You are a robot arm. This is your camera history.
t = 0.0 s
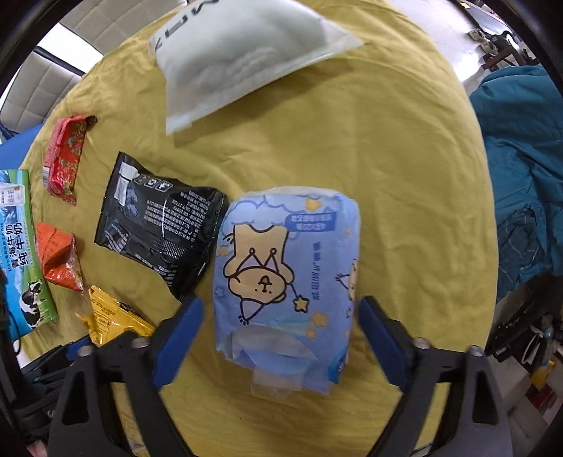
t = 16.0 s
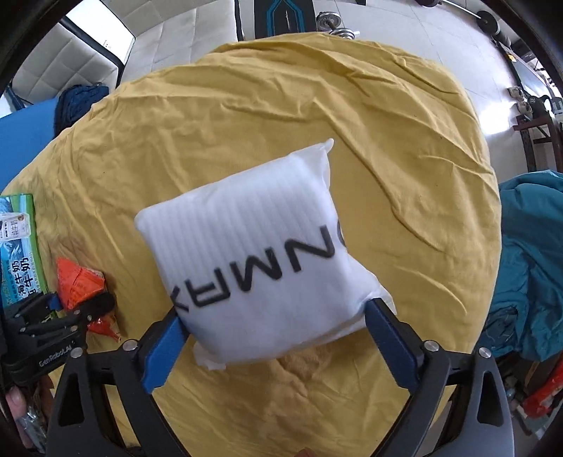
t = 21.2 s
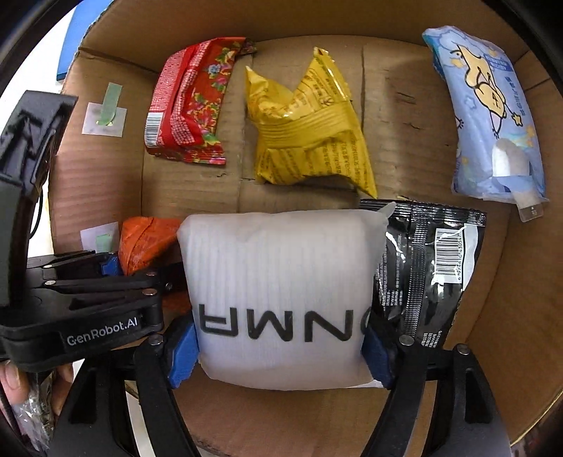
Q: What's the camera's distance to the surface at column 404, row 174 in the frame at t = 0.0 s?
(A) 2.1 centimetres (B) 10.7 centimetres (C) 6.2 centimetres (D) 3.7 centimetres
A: (B) 10.7 centimetres
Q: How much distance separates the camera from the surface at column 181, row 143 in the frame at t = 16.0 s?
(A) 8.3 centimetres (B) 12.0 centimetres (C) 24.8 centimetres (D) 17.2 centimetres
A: (B) 12.0 centimetres
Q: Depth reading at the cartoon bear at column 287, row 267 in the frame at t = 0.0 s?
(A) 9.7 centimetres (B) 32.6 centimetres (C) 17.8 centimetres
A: (A) 9.7 centimetres
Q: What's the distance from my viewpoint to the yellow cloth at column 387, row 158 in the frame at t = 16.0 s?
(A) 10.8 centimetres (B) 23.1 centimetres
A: (A) 10.8 centimetres
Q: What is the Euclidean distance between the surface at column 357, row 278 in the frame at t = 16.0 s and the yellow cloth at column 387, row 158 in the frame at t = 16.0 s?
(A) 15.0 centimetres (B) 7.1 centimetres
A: (B) 7.1 centimetres
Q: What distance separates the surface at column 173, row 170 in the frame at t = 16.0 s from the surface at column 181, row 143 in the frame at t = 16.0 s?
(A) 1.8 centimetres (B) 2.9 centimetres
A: (A) 1.8 centimetres
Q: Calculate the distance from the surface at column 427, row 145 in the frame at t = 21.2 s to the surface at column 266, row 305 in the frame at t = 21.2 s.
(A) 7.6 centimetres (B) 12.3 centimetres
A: (B) 12.3 centimetres
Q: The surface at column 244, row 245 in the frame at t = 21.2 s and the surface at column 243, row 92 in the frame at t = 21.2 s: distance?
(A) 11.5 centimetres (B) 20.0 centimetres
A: (A) 11.5 centimetres
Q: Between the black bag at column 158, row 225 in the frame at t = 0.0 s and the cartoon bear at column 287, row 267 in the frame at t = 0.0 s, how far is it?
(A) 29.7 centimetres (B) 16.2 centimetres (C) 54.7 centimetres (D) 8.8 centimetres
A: (D) 8.8 centimetres
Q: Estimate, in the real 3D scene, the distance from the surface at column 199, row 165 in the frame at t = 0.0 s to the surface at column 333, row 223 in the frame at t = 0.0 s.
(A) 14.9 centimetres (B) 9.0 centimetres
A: (B) 9.0 centimetres
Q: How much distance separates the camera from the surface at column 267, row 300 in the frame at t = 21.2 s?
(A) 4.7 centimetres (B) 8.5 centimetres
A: (B) 8.5 centimetres
